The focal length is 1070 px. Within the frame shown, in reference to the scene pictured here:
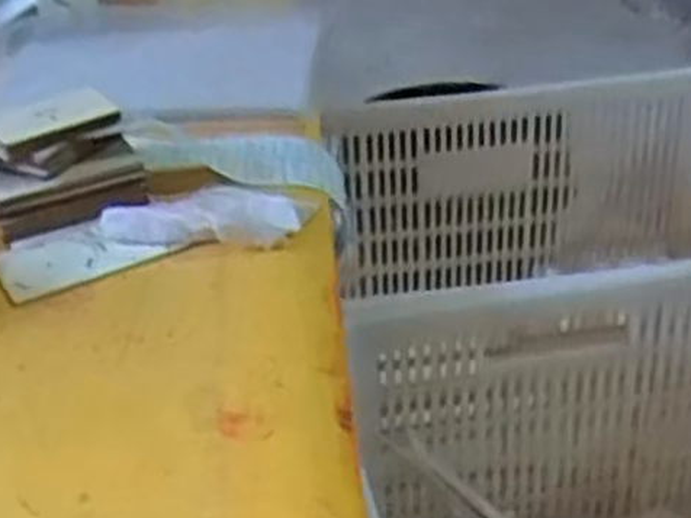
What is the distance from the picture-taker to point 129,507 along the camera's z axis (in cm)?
57.0

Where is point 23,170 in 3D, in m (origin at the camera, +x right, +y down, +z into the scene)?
(-0.252, -0.069, 0.828)

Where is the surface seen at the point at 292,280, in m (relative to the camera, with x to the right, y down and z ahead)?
(-0.038, 0.016, 0.766)

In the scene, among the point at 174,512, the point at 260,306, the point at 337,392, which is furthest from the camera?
the point at 260,306

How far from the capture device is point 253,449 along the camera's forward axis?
0.600m

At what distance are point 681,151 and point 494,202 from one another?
0.792 feet

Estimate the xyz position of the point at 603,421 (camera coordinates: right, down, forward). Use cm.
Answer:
(23.5, 14.9, 99.7)

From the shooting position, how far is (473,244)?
143.7 cm

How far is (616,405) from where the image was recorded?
991mm

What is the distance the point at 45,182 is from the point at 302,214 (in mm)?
205

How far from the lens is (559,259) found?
1451 millimetres

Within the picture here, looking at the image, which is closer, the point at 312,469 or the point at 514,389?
the point at 312,469

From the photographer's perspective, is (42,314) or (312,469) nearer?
(312,469)

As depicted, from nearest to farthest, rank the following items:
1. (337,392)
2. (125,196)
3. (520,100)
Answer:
1. (337,392)
2. (125,196)
3. (520,100)

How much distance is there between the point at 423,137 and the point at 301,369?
0.734 metres

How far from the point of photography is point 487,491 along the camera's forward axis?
100.0 cm

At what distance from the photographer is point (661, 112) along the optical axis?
136.6cm

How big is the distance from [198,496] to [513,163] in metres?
0.908

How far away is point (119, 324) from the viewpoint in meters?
0.727

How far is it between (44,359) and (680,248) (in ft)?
3.182

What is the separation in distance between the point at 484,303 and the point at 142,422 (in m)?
0.372

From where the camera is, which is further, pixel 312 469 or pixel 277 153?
pixel 277 153

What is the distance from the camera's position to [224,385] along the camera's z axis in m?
0.654
